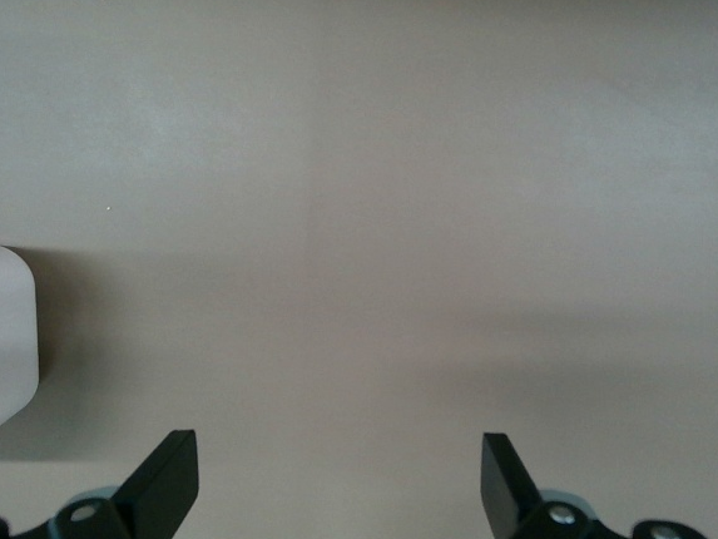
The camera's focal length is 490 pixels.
How far does the camera sit from point (x=57, y=151)?
A) 0.31 metres
B) 0.54 metres
-> B
Estimate the distance from the camera to point (x=201, y=464).
A) 0.28 metres
B) 0.59 metres
-> B
Estimate the distance from the camera to point (x=711, y=330).
A) 0.57 metres
B) 1.14 metres
-> A
I'd like the distance from the camera to point (x=291, y=514).
A) 0.60 metres
B) 1.31 metres
-> A
Using depth, how far is point (x=176, y=527) from point (x=49, y=21)?
A) 0.79 metres
B) 0.56 metres
-> B
Say how far point (x=628, y=166) is from point (x=291, y=514).
A) 2.72 metres
B) 0.58 metres
C) 5.91 metres
D) 1.25 metres
-> B
Compare point (x=628, y=166) with point (x=176, y=527): which one is closer to the camera?
A) point (x=628, y=166)
B) point (x=176, y=527)
-> B
Quick one: depth of point (x=49, y=21)?
A) 1.13 metres
B) 0.52 metres
C) 5.45 metres
D) 2.49 metres
-> B
